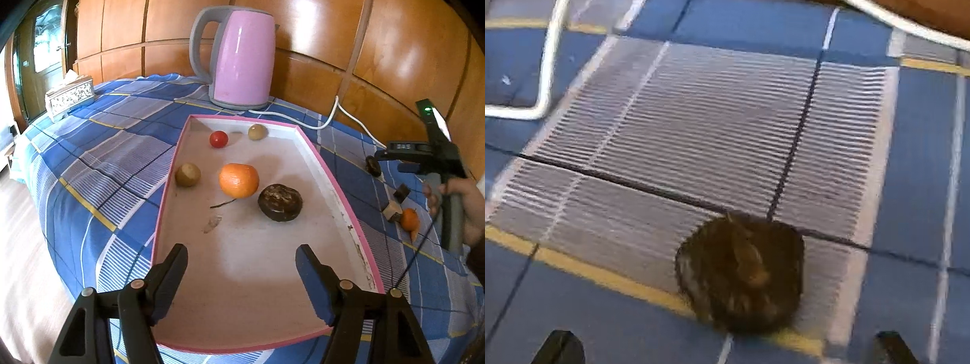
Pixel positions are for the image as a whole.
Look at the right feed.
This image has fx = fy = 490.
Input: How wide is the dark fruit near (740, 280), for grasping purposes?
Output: 48 mm.
